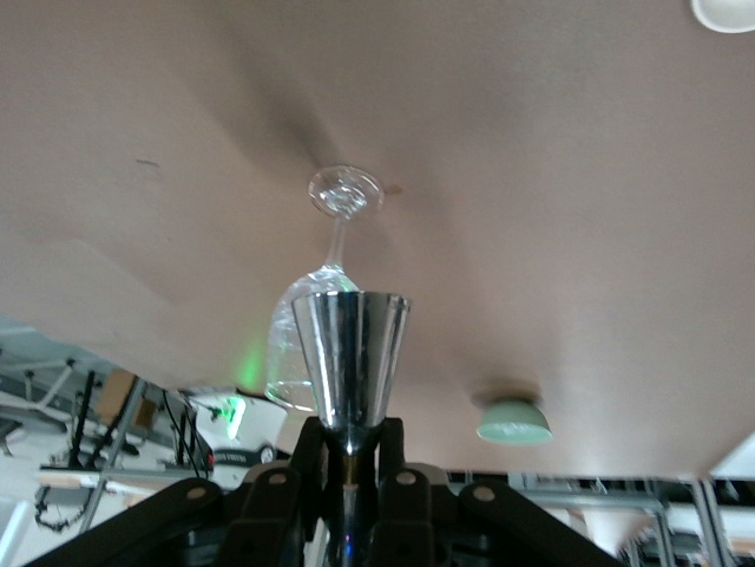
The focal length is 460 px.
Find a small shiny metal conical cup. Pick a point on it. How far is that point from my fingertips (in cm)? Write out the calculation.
Where the fingertips would meet: pixel (352, 461), depth ≈ 16.4 cm
Small shiny metal conical cup: pixel (349, 330), depth ≈ 13.7 cm
Ahead = object depth − fingertip depth = 13.7 − 16.4 = -2.7 cm
Right of the fingertips ≈ 0.1 cm
Down from the fingertips ≈ -5.0 cm
Straight-line distance = √(ahead² + right² + down²) = √((-2.7)² + 0.1² + (-5.0)²) = 5.7 cm
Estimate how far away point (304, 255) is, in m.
0.516
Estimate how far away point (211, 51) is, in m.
0.314
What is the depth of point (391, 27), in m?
0.289
